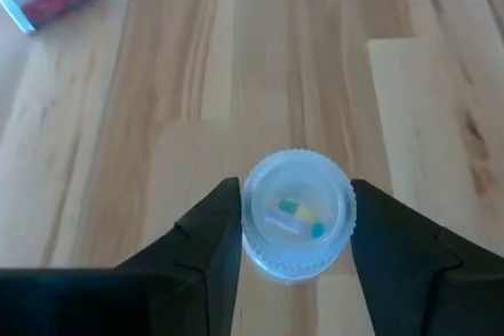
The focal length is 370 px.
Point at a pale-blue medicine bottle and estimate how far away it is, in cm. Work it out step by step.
Position in the image: (296, 224)
Opposite edges: (298, 150), (298, 280)
Span in pixels = 280 - 150 = 130 px
True span: about 3.6 cm
Distance = focal length * true span / span in pixels = 370 * 3.6 / 130 = 10.2 cm
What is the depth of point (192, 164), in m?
0.208
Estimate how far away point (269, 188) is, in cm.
10.2
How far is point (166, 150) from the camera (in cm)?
21.2
